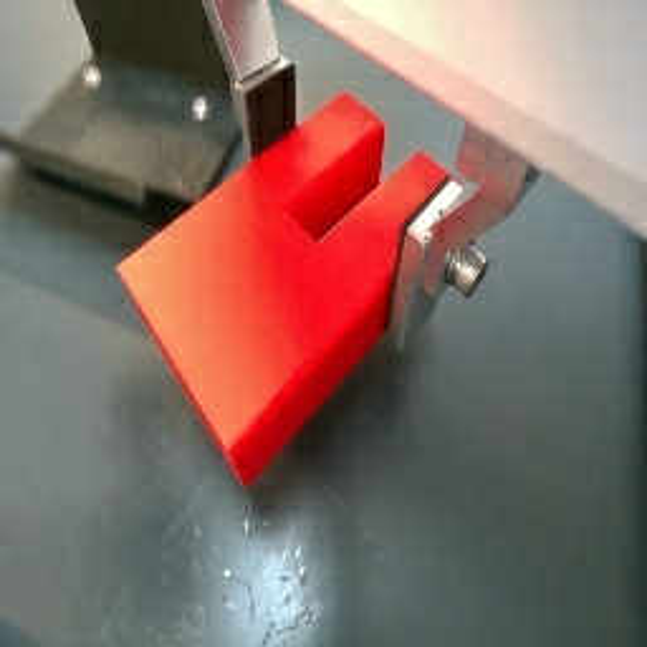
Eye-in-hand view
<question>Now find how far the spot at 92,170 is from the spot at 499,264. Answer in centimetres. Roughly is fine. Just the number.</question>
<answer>18</answer>
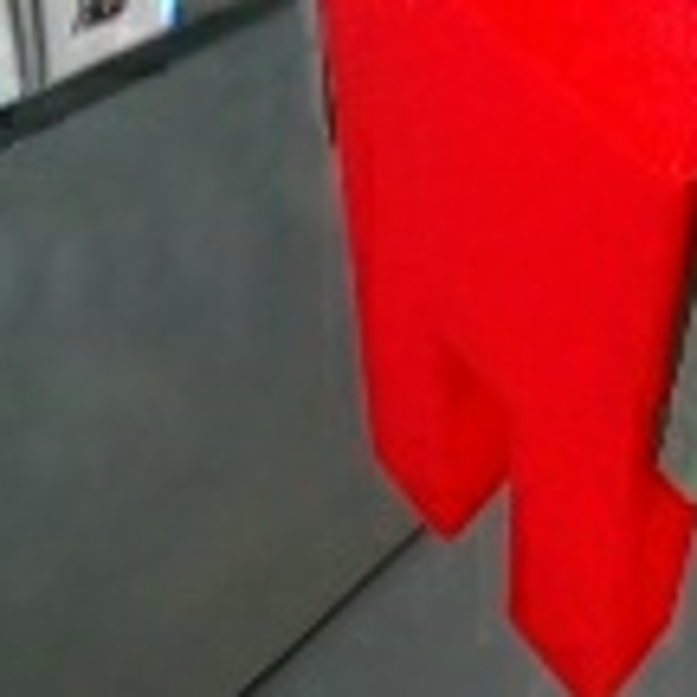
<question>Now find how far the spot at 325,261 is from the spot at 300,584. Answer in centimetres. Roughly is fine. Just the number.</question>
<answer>12</answer>
